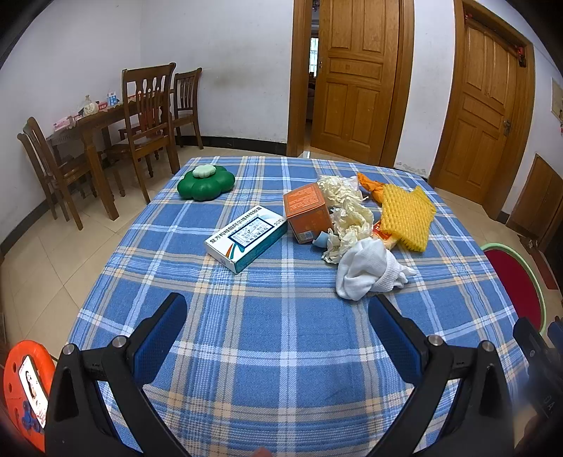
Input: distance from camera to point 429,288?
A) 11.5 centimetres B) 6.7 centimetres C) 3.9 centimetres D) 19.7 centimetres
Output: D
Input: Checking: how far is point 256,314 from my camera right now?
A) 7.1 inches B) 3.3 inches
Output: A
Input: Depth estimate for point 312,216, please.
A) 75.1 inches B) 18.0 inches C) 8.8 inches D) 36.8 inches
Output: C
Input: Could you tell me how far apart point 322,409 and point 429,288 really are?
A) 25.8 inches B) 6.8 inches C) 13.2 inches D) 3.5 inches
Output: B
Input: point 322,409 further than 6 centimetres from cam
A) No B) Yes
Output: B
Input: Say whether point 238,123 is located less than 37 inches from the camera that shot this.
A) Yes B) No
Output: B
